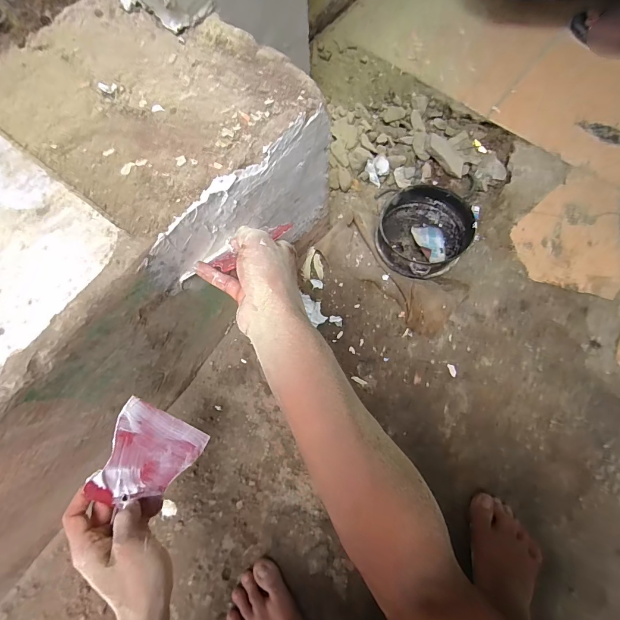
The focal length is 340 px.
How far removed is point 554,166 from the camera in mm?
711

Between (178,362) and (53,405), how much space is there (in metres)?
0.182

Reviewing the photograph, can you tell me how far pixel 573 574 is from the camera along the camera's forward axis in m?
0.502

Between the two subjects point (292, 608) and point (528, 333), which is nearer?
point (292, 608)

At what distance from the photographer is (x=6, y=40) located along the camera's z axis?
1.295ft

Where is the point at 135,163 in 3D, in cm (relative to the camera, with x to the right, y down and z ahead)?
(-18.7, -15.8, 36.5)

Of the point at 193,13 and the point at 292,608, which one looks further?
the point at 292,608

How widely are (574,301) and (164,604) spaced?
76.5cm

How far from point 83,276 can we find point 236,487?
41.0 centimetres

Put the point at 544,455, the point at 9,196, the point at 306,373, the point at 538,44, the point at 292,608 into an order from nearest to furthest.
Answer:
the point at 306,373
the point at 9,196
the point at 292,608
the point at 544,455
the point at 538,44

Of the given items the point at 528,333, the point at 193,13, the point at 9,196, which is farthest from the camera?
the point at 528,333

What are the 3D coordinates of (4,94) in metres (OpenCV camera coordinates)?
(-0.349, -0.246, 0.388)

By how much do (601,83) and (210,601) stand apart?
1292 mm

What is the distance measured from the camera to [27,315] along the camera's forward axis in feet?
1.052

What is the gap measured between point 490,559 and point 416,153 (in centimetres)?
75.2

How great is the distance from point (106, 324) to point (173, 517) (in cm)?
38.9

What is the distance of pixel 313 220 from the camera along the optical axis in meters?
0.597

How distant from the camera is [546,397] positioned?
57.9 centimetres

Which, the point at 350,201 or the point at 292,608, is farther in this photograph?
the point at 350,201

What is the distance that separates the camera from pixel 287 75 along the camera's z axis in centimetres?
40.2

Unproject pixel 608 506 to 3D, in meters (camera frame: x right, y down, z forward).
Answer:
(0.459, 0.302, 0.522)

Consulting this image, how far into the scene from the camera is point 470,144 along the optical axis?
78.4 centimetres

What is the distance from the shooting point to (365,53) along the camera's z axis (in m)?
0.832
